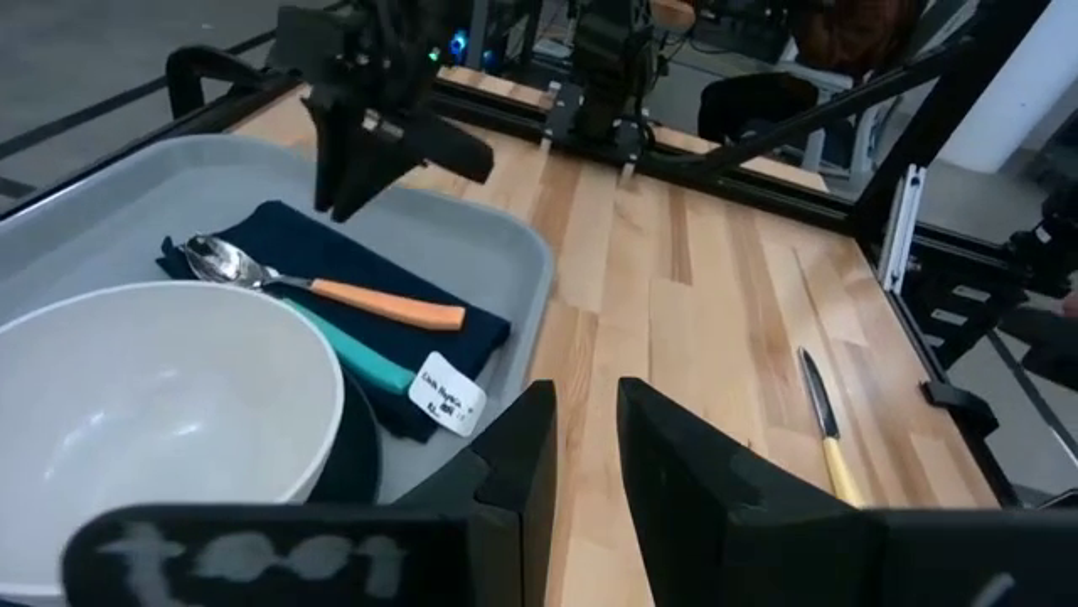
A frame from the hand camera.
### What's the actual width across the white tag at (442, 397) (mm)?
It's about 34 millimeters across.

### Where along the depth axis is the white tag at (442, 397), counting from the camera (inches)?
The camera is 13.4 inches from the white tag at (442, 397).

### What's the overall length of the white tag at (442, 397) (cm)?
4.9 centimeters end to end.

